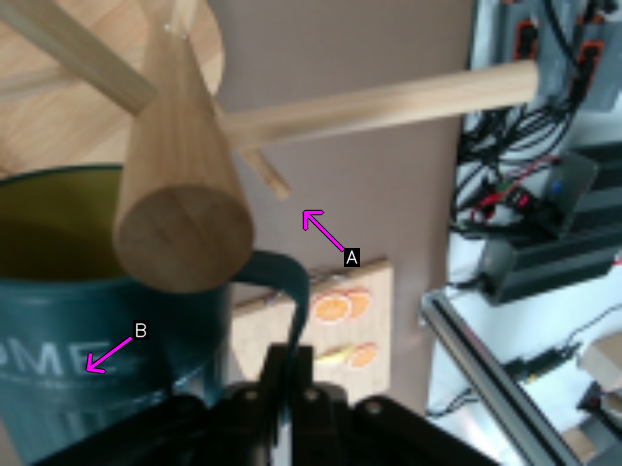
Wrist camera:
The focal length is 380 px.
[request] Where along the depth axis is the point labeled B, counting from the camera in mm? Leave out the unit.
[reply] 94
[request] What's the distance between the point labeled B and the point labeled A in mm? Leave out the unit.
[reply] 349
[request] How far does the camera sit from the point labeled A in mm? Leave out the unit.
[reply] 434
